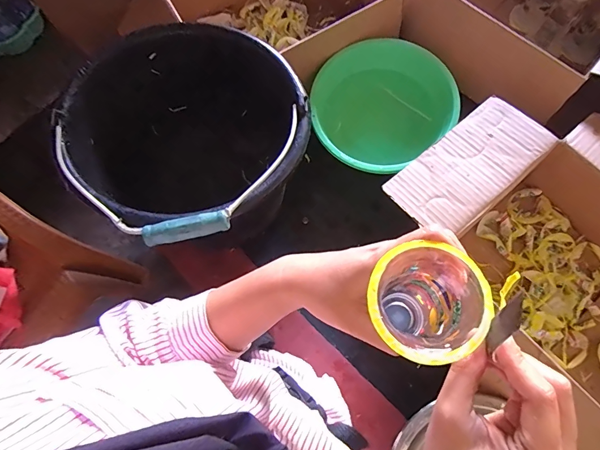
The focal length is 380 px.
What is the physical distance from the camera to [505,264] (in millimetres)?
570

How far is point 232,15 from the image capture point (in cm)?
74.3

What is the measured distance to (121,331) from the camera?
0.329 meters

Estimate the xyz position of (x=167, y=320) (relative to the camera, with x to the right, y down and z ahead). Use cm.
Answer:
(-10.8, 7.9, 32.5)

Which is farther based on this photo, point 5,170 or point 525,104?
point 5,170

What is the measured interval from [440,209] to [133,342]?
1.268 feet

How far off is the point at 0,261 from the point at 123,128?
782 mm

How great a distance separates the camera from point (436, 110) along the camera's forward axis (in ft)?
1.896

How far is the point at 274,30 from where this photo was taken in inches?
27.78

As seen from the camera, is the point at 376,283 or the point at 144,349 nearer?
the point at 376,283

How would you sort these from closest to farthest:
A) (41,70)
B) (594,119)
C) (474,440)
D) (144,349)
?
(474,440) < (144,349) < (594,119) < (41,70)

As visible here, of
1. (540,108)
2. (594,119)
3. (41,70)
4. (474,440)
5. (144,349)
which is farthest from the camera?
(41,70)

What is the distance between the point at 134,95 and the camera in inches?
20.45

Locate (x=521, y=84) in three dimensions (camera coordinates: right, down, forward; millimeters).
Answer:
(396, -251, 649)

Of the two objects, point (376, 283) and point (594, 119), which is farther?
point (594, 119)

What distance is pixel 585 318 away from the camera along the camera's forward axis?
0.538m

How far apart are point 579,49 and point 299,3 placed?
0.526 metres

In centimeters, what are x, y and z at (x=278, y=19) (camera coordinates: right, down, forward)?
(-3.8, -38.1, 71.2)

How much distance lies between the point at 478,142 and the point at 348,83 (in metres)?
0.225

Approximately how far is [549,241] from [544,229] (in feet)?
0.069

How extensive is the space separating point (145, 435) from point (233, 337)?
0.123 metres

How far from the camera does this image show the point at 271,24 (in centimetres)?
70.6

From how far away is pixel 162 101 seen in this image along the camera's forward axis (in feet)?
1.801
